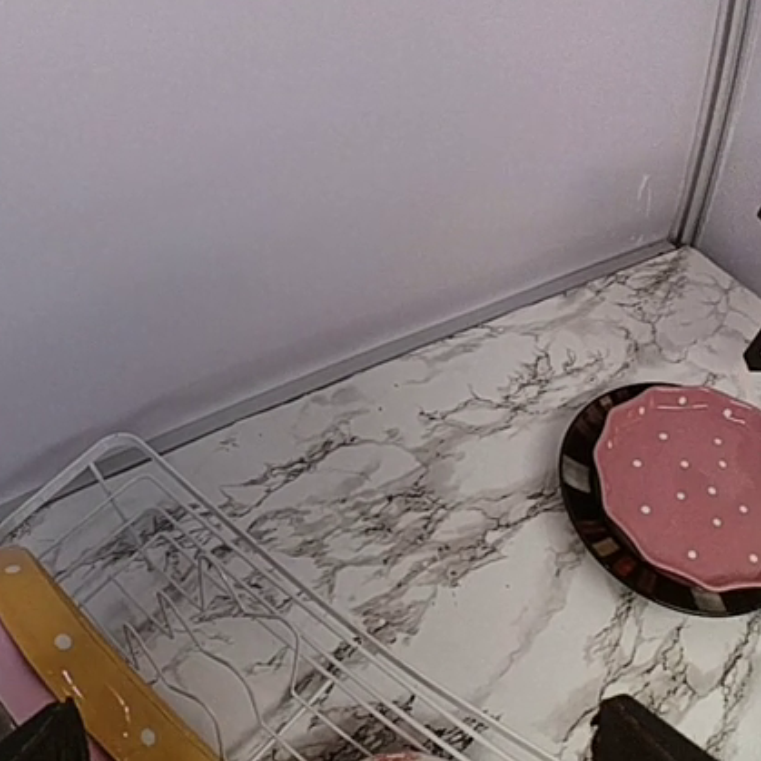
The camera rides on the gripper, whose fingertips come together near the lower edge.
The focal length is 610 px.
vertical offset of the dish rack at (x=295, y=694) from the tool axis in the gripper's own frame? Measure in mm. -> For the arm to point straight at the dish rack at (x=295, y=694), its up/down shift in gripper coordinates is 225 millimetres down.
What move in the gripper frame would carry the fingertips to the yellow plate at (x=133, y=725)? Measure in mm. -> Move the gripper 75 millimetres left, 95 millimetres down and 73 millimetres forward.
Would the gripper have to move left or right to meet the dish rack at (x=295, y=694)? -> Pretty sure it's left.
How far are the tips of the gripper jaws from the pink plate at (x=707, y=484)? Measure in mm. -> 435 millimetres from the fingertips.
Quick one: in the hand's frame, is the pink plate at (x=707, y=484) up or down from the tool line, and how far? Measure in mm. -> The up/down move of the end effector in its own frame that lines it up with the pink plate at (x=707, y=484) is 124 millimetres down.
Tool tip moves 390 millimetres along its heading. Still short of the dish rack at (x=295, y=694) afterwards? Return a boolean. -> false
